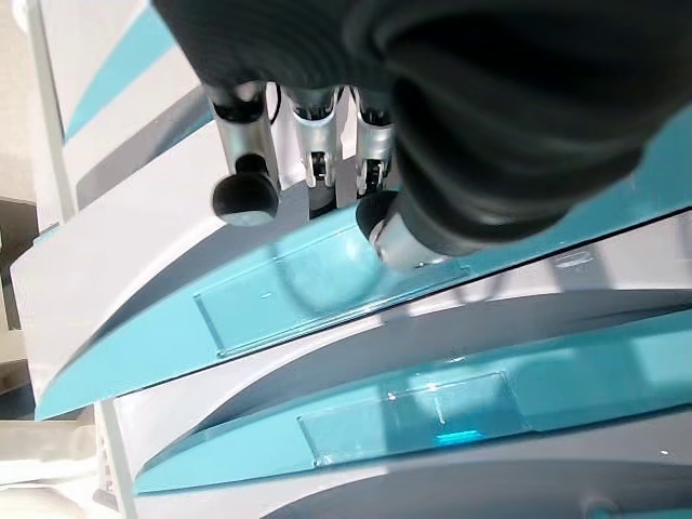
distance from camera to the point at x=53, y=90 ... 28.1 cm
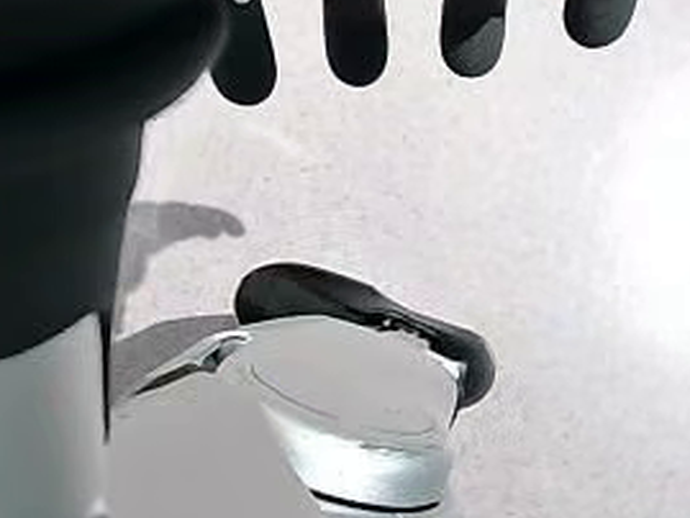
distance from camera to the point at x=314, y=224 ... 61.3 cm
